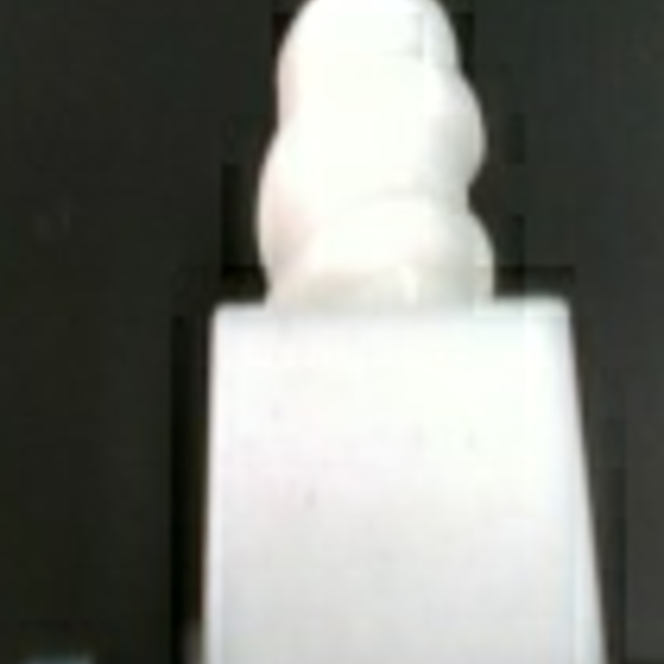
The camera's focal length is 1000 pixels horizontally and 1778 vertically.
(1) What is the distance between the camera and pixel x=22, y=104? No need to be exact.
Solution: 5 inches.
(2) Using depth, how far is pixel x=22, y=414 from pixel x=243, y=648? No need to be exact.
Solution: 2 inches.
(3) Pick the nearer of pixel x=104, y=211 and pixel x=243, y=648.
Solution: Pixel x=243, y=648.
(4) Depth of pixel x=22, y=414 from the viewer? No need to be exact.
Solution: 5 inches.
